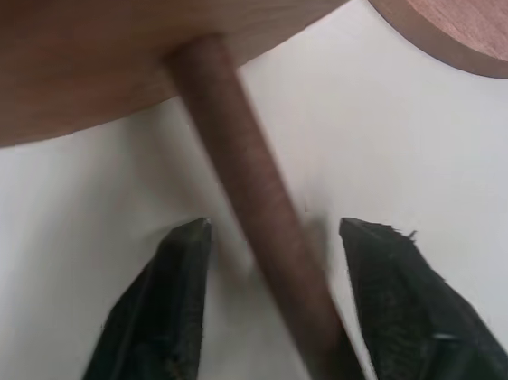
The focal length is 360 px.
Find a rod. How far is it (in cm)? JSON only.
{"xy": [256, 216], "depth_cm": 7.7}
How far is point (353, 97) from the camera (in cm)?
12.0
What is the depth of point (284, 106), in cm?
11.4
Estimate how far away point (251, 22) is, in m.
0.070
